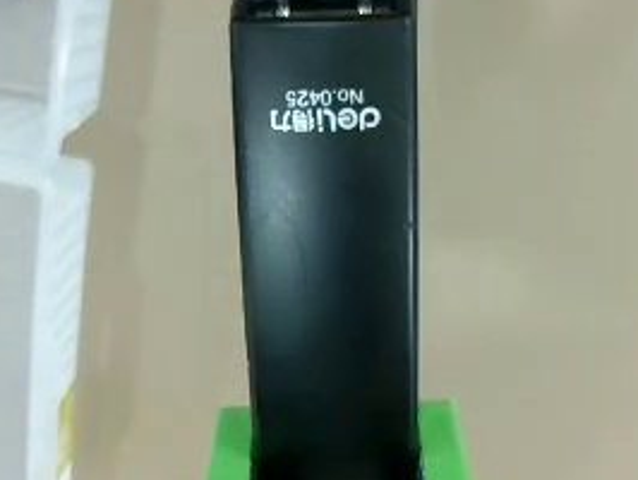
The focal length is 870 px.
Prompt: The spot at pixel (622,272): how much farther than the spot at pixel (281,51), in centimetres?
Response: The depth of the spot at pixel (622,272) minus the depth of the spot at pixel (281,51) comes out to 25.3 cm.

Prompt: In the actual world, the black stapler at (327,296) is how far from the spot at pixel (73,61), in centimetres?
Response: The 3D distance between the black stapler at (327,296) and the spot at pixel (73,61) comes to 21.0 cm.

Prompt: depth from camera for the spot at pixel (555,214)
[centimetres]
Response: The camera sees the spot at pixel (555,214) at a depth of 36.1 cm.

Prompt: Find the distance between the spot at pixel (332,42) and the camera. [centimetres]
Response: The camera is separated from the spot at pixel (332,42) by 11.3 cm.

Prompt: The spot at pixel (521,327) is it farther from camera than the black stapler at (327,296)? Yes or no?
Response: yes

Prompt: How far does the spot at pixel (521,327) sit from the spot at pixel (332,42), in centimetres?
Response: Taking depth into account, the spot at pixel (332,42) and the spot at pixel (521,327) are 28.5 cm apart.

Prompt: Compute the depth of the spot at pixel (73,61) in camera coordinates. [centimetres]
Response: Along the camera's viewing axis, the spot at pixel (73,61) is 29.8 cm out.

